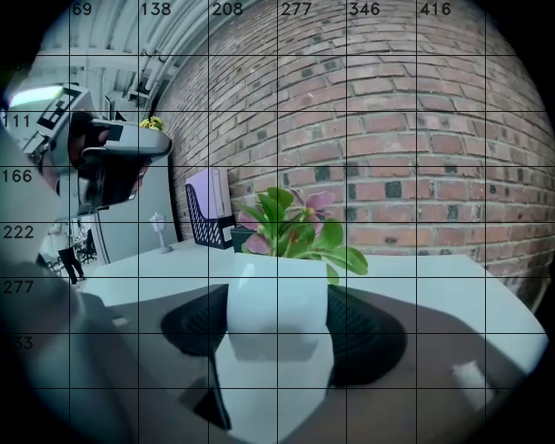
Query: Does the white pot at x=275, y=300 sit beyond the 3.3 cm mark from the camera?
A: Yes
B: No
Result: A: Yes
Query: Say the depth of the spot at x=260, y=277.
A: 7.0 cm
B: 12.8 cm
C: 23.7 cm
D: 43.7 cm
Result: A: 7.0 cm
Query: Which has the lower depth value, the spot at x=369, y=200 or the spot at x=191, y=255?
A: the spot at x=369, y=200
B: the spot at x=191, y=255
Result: A: the spot at x=369, y=200
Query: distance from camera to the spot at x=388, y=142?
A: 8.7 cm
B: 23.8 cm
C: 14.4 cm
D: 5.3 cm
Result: B: 23.8 cm
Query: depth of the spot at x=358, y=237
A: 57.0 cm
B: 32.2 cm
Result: B: 32.2 cm
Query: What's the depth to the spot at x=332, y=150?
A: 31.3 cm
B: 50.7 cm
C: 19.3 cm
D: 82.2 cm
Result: A: 31.3 cm
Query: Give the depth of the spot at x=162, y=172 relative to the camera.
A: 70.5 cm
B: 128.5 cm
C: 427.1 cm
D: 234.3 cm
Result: A: 70.5 cm
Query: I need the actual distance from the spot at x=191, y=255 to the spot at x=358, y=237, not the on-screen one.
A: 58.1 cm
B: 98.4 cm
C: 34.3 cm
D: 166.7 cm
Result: A: 58.1 cm
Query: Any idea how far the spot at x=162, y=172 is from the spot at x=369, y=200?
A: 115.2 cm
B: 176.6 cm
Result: A: 115.2 cm
